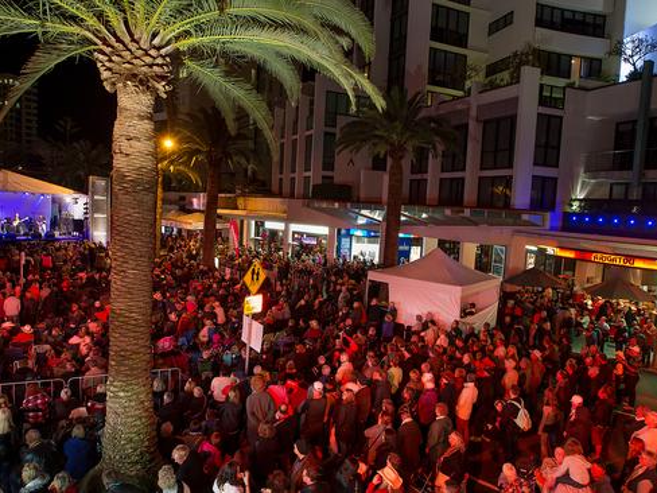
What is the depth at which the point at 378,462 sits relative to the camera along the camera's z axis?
730cm

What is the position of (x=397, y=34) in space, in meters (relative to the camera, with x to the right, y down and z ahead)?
(4.79, -14.67, 38.03)

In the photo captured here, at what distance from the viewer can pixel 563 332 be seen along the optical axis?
1395 cm

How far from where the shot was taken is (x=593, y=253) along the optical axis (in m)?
21.1

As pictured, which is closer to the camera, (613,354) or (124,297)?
(124,297)

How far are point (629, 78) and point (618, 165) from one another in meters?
4.10

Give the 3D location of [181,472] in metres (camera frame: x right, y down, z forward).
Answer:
(-1.76, 2.68, 6.55)

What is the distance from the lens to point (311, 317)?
51.9 feet

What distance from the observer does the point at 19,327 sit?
40.9 feet

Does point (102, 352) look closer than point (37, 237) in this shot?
Yes

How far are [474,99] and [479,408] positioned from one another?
23993 millimetres

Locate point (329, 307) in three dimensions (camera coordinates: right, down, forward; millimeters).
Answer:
(19, 1800, 16156)

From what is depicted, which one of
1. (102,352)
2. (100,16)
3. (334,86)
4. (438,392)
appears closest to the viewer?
(100,16)

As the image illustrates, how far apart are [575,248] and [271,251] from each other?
19870mm

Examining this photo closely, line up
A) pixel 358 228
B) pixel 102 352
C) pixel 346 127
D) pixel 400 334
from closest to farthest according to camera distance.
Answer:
1. pixel 102 352
2. pixel 400 334
3. pixel 346 127
4. pixel 358 228

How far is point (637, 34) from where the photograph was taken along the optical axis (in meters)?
30.6

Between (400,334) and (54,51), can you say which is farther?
(400,334)

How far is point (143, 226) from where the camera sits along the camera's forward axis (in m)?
7.13

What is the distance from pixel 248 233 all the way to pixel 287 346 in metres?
32.0

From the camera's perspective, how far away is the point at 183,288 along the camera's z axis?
17.6m

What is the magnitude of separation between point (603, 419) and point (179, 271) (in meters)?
14.8

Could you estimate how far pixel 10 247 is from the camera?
23.7 metres

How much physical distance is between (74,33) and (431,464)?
25.3 ft
